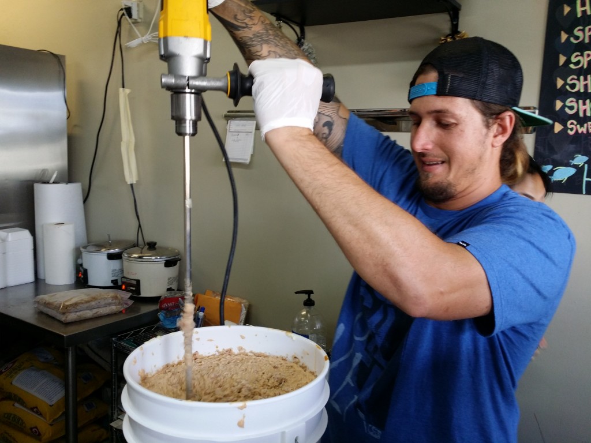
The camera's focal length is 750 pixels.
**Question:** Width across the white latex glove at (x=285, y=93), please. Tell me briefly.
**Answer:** Best guess: 0.1 metres.

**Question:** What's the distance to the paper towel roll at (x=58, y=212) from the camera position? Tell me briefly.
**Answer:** 2.4 metres.

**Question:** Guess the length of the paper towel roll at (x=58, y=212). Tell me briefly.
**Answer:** Around 0.3 metres long.

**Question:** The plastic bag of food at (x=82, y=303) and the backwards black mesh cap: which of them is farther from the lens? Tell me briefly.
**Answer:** the plastic bag of food

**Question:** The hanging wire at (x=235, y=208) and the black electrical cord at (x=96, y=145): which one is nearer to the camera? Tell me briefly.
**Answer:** The hanging wire.

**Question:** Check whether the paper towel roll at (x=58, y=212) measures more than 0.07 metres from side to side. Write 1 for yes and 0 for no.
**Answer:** 1

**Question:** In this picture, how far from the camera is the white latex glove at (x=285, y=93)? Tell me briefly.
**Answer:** 1.2 metres, roughly.

